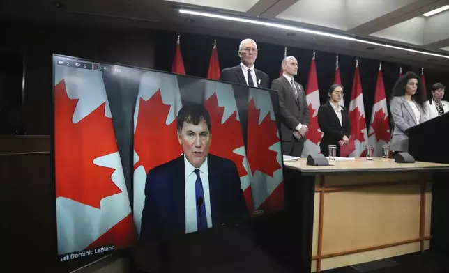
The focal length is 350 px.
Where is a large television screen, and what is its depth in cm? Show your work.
Location: (157, 155)
Edges: (55, 159), (279, 149)
Size in the image = √((279 − 55)² + (159 − 149)²) = 224 px
Physical size ≈ 125.0 cm
Distance from the camera = focal length × physical size ÷ size in the image = 350 × 125.0 ÷ 224 = 195.3 cm
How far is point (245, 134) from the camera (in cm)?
244.3
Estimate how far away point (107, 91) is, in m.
1.771
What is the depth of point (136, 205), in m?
1.860
